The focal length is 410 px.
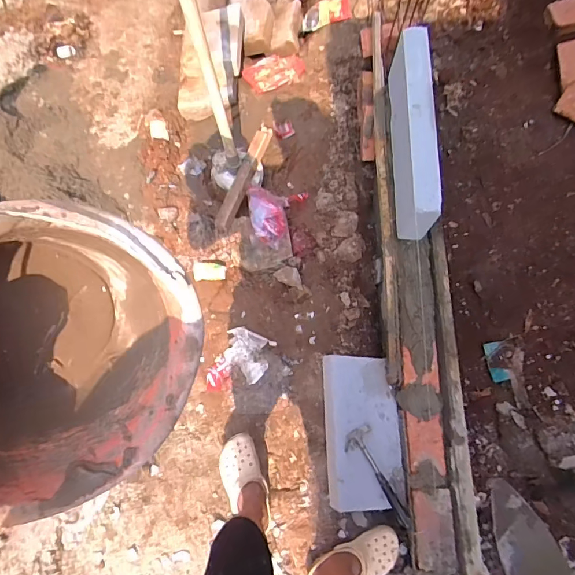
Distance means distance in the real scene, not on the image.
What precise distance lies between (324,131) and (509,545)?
1223 millimetres

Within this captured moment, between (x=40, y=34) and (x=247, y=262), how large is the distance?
1.125 metres

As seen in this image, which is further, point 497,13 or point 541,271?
point 497,13

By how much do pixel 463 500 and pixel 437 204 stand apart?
0.767 metres

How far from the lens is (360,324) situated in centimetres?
129.2

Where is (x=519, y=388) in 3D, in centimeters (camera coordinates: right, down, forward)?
(63.7, 27.8, 113.4)

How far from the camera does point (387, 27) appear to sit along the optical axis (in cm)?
134.9

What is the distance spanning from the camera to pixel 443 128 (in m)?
1.417

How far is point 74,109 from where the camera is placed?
1.423 metres

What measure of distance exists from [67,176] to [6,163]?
209 mm

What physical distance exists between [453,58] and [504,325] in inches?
35.32

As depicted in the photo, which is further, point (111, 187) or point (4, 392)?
point (111, 187)

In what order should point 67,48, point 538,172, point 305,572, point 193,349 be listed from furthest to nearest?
point 67,48 > point 538,172 > point 305,572 > point 193,349

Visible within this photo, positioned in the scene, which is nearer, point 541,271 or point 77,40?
point 541,271

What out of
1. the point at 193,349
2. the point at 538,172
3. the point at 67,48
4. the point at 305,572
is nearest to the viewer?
the point at 193,349

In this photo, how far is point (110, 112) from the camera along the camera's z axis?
1.445 meters

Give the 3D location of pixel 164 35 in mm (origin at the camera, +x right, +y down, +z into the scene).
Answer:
(-451, -923, 1510)

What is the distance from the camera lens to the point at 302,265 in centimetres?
129.9

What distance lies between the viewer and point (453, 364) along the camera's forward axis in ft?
3.770

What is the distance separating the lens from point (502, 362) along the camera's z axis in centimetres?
117.1

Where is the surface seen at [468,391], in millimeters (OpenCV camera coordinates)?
(555, 318, 1260)

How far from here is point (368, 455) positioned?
1.089 meters

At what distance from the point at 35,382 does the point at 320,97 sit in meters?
1.300
